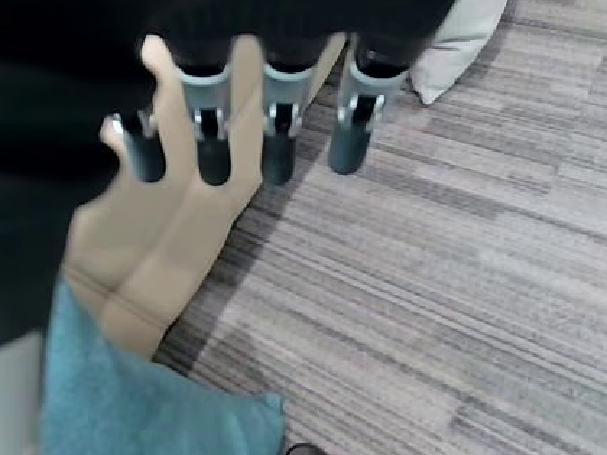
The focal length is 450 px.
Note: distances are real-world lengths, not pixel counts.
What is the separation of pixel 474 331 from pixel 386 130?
0.346 metres

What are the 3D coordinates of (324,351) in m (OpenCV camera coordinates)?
(0.027, 0.167, 0.613)

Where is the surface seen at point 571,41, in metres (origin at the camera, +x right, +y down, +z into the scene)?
(0.420, -0.294, 0.790)

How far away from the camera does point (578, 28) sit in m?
0.798

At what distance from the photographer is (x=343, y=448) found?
557 mm

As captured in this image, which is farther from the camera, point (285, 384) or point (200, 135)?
point (285, 384)

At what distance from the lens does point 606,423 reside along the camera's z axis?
0.540 meters

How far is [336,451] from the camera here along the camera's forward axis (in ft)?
1.825

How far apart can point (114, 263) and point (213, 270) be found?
22.1cm

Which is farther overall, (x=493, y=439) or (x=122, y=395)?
(x=493, y=439)

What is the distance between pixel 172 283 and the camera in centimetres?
57.8

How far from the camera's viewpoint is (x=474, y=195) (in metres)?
0.691

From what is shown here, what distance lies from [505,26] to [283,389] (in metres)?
0.699

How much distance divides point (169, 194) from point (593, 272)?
535 millimetres

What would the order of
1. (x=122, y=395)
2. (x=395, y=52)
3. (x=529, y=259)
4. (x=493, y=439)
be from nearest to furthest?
(x=395, y=52) → (x=122, y=395) → (x=493, y=439) → (x=529, y=259)

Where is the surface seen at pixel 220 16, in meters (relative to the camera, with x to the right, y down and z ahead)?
(-0.014, -0.035, 0.075)

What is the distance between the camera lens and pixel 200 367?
0.625 m

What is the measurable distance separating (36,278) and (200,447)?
396 mm

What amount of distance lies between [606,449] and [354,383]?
272mm

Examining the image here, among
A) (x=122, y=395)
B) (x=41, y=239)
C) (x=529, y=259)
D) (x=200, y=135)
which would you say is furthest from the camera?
(x=529, y=259)

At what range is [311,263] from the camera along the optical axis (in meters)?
0.679

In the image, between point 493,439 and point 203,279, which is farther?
point 203,279

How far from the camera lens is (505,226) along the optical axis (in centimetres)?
66.3
